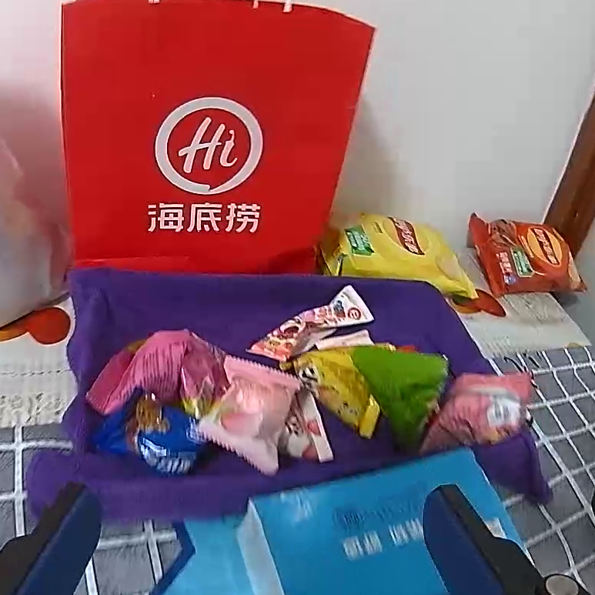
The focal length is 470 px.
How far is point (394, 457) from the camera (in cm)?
34.5
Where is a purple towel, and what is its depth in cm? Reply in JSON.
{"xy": [118, 305], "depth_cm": 39.0}
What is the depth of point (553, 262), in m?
0.56
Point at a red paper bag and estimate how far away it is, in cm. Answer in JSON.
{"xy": [208, 115], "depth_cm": 32.1}
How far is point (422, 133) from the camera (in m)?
0.50
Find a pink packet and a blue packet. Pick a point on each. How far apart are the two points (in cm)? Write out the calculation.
Pink packet: pixel (246, 420), depth ≈ 28.7 cm
Blue packet: pixel (161, 434), depth ≈ 27.9 cm
Difference across the image ≈ 5.2 cm
Depth difference = 28.7 − 27.9 = 0.8 cm
Total distance = √(difference across the image² + depth difference²) = √(5.2² + 0.8²) = 5.3 cm
